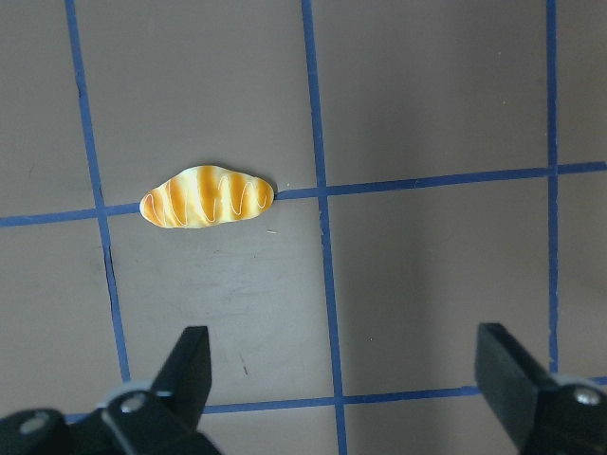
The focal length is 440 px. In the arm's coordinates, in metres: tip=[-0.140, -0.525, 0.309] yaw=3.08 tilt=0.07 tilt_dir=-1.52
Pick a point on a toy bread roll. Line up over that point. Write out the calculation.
Toy bread roll: pixel (205, 196)
Where the gripper would land: (331, 222)
Gap right in the picture ≈ -0.126 m
Gap up in the picture ≈ 0.032 m
Picture right, in the arm's axes = (cos(yaw), sin(yaw)) = (cos(3.08), sin(3.08)) = (-0.998, 0.062)
Picture up, in the arm's axes = (-sin(yaw), cos(yaw)) = (-0.062, -0.998)
Move = gap right * picture right + gap up * picture up = -0.126 * (-0.998, 0.062) + 0.032 * (-0.062, -0.998) = (0.124, -0.040) m
Target = tip + move = (-0.140, -0.525) + (0.124, -0.040) = (-0.016, -0.565) m
Distance to move = sqrt(0.124^2 + (-0.040)^2) = 0.130 m
Lined up before moving (within 0.02 m)? 0.130 >= 0.02, so no
